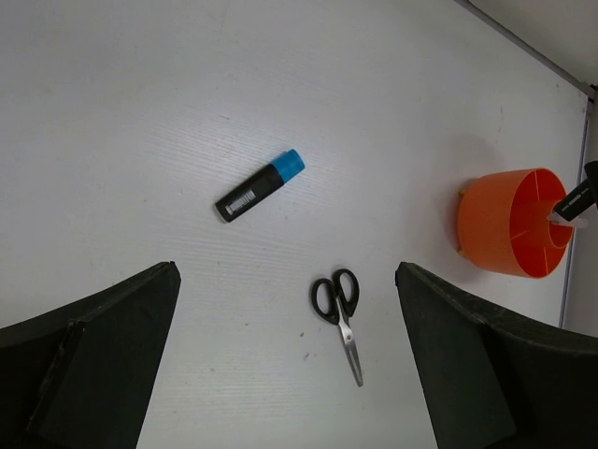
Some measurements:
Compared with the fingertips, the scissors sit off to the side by 5.4 cm to the right.
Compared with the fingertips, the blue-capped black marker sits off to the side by 1.4 cm to the left.
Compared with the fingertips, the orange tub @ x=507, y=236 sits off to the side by 26.3 cm to the right.
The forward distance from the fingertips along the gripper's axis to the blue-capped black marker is 21.0 cm.
